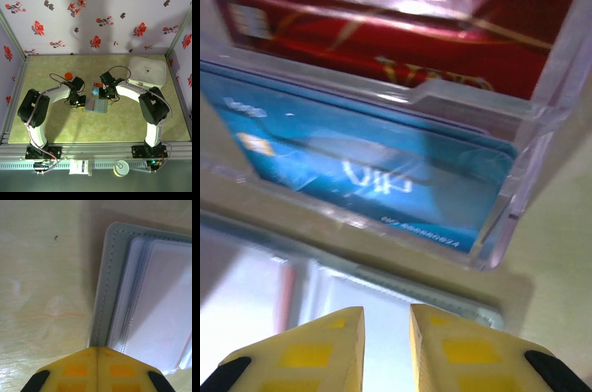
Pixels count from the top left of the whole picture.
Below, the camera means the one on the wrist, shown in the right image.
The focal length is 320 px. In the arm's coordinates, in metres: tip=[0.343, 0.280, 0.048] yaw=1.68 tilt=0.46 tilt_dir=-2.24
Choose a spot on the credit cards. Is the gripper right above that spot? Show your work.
Credit cards: pixel (362, 164)
Where the gripper would land: (414, 280)
Gap right in the image ≈ -0.005 m
Gap up in the image ≈ 0.046 m
Image right, in the arm's axes = (cos(yaw), sin(yaw)) = (cos(1.68), sin(1.68)) = (-0.109, 0.994)
Image up, in the arm's axes = (-sin(yaw), cos(yaw)) = (-0.994, -0.109)
Move = gap right · image right + gap up · image up = -0.005 · (-0.109, 0.994) + 0.046 · (-0.994, -0.109) = (-0.045, -0.010) m
New position = tip + move = (0.343, 0.280) + (-0.045, -0.010) = (0.298, 0.270) m
Distance to move = √((-0.045)² + (-0.010)²) = 0.046 m
Lined up (within 0.02 m)? 0.046 ≥ 0.02, so no
